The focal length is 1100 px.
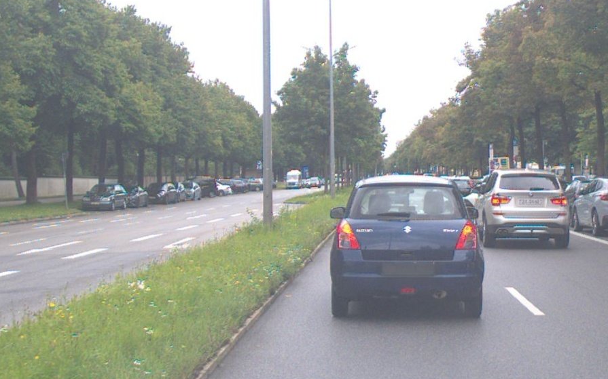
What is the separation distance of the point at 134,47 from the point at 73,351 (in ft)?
213

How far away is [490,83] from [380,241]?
50.5 m

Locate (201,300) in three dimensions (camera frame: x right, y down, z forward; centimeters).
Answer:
(-100, 103, 1095)

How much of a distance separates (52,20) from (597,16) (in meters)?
37.6

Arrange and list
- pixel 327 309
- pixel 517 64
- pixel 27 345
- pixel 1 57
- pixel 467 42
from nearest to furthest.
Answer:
pixel 27 345 → pixel 327 309 → pixel 1 57 → pixel 517 64 → pixel 467 42

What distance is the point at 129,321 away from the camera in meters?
8.73

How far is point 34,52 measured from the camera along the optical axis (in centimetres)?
5690

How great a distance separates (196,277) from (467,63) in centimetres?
6285

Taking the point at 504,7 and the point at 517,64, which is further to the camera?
the point at 504,7

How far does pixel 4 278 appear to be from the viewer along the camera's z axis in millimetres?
18474

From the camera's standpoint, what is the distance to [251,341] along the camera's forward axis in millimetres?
10425

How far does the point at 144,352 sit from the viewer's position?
7810mm

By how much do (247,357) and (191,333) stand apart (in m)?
0.86

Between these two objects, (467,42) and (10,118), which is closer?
(10,118)

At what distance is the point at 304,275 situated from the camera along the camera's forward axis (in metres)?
16.8

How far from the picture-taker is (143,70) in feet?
257

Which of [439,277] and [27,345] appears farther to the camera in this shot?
[439,277]

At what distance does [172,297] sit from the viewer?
10492 mm

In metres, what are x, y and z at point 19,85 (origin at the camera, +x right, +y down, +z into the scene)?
(-13.78, -4.82, 54.96)

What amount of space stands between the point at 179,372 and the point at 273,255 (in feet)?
28.4

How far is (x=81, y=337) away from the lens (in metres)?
8.41

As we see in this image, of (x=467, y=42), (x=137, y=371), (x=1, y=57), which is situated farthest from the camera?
(x=467, y=42)

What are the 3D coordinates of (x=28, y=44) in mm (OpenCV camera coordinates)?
(-13821, -6981, 56832)
